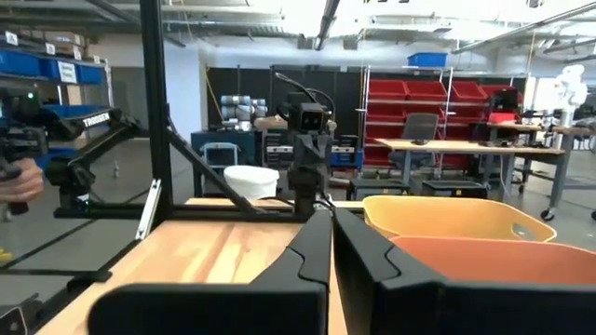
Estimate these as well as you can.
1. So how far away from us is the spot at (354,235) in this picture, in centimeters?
approximately 8.3 cm
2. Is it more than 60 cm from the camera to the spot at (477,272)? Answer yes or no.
no
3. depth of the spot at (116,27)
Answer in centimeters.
approximately 434.8 cm
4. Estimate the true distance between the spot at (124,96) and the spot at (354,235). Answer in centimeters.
approximately 508.8 cm
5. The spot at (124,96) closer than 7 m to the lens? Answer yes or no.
yes
